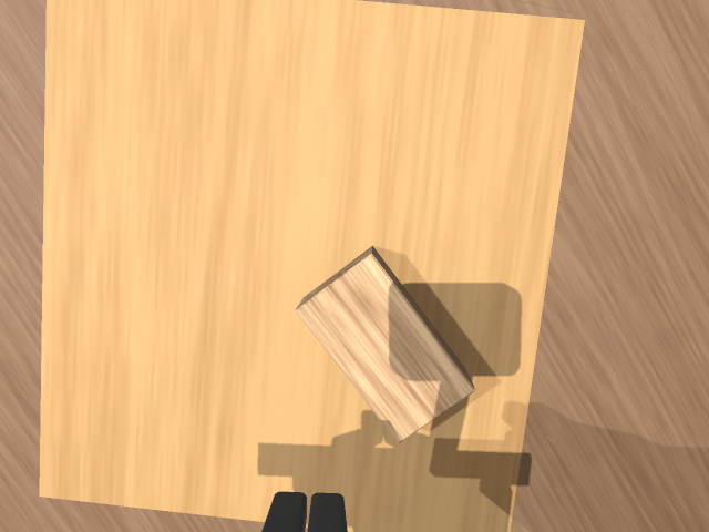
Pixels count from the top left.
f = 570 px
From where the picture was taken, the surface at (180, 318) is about 30.2 centimetres away.
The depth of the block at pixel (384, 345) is 26.4 centimetres.
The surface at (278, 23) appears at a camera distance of 27.8 centimetres.
